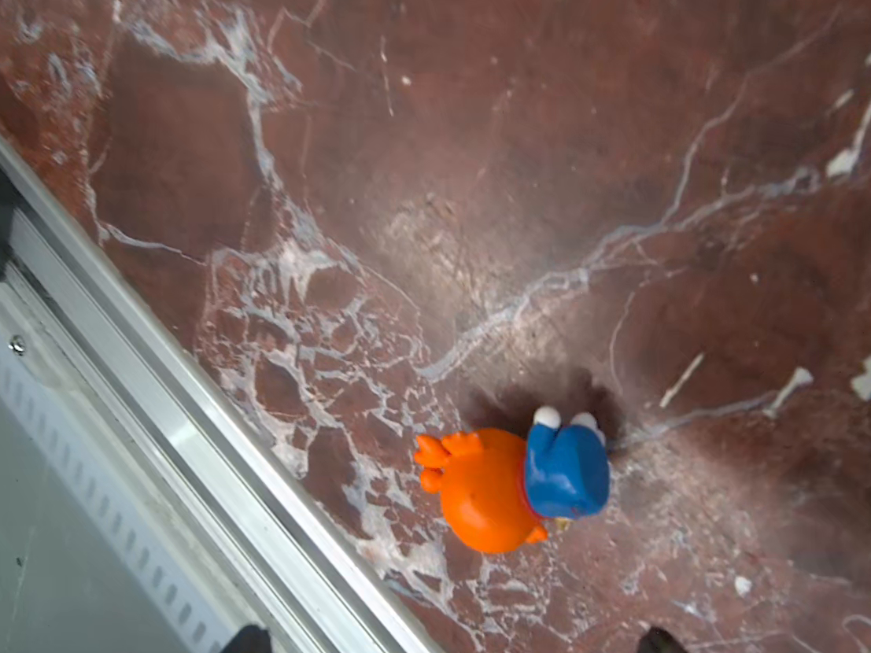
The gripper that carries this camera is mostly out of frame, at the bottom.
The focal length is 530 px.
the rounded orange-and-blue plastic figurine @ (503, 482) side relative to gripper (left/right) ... right
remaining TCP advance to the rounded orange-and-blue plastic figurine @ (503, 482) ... 4.1 cm
